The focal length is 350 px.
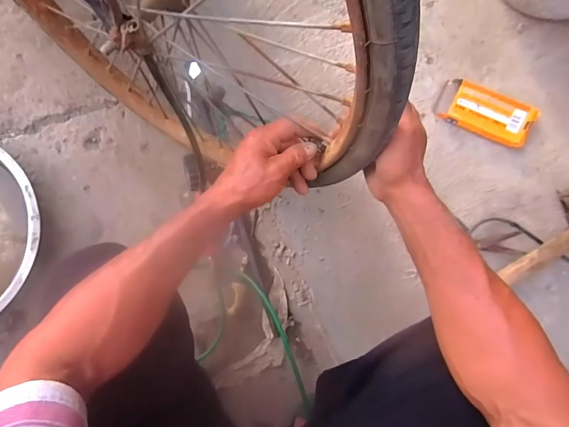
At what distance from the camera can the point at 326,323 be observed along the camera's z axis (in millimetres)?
730

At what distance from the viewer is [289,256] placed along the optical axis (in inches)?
28.71

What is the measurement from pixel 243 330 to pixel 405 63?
0.601 m

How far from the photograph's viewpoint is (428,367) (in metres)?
0.433

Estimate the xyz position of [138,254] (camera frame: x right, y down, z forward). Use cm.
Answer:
(-15.1, 4.2, 35.6)

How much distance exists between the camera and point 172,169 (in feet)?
2.416

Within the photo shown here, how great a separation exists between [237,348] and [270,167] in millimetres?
472

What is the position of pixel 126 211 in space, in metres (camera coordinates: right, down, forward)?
(-0.330, -0.003, 0.723)

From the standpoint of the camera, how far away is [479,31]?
0.691 metres

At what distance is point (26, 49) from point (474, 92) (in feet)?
2.953

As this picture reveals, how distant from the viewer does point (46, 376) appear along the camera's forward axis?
0.976 ft

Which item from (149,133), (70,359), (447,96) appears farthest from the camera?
(149,133)

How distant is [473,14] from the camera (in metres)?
0.694

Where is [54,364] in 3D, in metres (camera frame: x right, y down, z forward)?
(-0.201, 0.131, 0.301)

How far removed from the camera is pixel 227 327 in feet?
2.328

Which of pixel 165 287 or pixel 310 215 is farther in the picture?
pixel 310 215

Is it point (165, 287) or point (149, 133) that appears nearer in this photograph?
point (165, 287)

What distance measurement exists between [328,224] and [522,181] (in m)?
0.379

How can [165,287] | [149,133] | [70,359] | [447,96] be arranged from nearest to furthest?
1. [70,359]
2. [165,287]
3. [447,96]
4. [149,133]

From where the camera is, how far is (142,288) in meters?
0.348

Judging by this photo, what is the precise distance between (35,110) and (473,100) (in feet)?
2.864

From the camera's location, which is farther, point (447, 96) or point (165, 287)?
point (447, 96)

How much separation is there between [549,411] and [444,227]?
17.2 centimetres
